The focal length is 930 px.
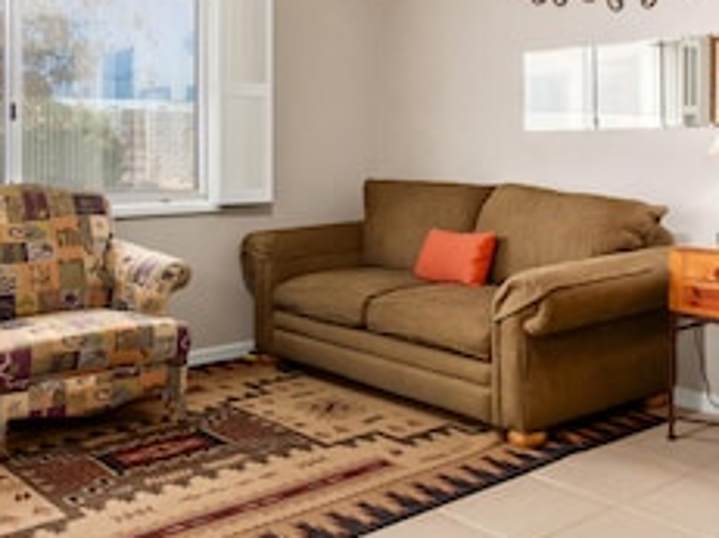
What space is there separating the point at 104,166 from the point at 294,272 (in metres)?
1.11

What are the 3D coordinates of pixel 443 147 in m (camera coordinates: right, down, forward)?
(0.51, -0.72, 5.46)

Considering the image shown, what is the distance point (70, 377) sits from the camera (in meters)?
3.95

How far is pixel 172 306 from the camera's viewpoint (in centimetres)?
529

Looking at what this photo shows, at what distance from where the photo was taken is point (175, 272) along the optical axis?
4378 mm

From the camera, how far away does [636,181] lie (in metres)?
4.27

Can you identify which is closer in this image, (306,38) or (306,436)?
(306,436)

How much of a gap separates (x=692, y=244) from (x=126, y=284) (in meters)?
2.58

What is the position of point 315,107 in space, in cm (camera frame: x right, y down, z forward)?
(-24, -99, 569)

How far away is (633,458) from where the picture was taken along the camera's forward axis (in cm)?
351

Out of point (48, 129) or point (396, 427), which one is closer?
point (396, 427)

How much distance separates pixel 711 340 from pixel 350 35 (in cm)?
299

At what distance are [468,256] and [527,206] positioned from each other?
38 centimetres

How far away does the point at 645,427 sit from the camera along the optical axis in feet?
12.7

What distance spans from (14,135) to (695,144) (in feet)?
10.6

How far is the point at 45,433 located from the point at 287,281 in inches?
56.9

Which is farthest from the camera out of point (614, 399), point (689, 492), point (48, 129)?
point (48, 129)

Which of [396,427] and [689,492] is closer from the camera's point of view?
[689,492]

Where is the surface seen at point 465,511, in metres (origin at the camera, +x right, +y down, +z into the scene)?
(0.37, 0.78, 3.15)

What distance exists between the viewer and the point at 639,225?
408 centimetres

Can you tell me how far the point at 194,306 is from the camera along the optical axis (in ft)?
17.5

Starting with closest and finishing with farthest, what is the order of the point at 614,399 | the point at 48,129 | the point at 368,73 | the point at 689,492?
1. the point at 689,492
2. the point at 614,399
3. the point at 48,129
4. the point at 368,73

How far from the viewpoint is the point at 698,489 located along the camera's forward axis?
317cm
